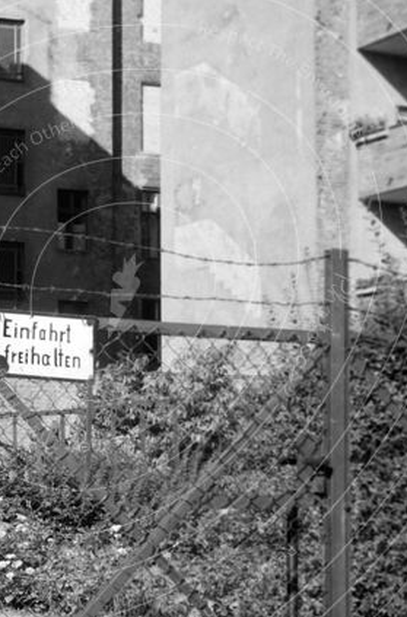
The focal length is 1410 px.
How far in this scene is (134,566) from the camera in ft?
15.6

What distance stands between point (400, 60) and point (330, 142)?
6.78 ft

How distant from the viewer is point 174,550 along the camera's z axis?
25.2 feet

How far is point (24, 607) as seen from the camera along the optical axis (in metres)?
8.62

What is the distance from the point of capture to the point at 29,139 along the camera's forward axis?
28325mm

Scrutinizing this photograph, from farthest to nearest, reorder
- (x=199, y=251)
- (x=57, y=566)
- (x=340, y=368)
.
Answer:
(x=199, y=251) > (x=57, y=566) > (x=340, y=368)

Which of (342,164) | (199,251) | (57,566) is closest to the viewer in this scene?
(57,566)

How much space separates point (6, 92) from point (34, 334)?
27419 mm

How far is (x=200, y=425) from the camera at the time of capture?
7118 millimetres

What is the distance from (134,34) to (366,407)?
25028 millimetres

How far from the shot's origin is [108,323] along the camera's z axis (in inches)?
184

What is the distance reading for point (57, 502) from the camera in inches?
321

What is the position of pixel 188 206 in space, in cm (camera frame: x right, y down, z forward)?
(-16, -109, 1512)

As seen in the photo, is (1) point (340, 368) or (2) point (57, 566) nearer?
(1) point (340, 368)

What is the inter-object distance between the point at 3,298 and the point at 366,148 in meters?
12.2

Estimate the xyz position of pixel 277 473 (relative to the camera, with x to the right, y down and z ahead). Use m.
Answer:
(0.35, 0.78, 6.63)

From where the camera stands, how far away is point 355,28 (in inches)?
756

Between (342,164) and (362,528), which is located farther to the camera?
(342,164)

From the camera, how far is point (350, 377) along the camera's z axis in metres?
5.84

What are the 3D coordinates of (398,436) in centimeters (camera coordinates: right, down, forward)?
(89, 58, 643)

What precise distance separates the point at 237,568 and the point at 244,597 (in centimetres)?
18

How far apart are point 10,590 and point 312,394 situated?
306 centimetres

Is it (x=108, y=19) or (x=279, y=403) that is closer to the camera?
(x=279, y=403)
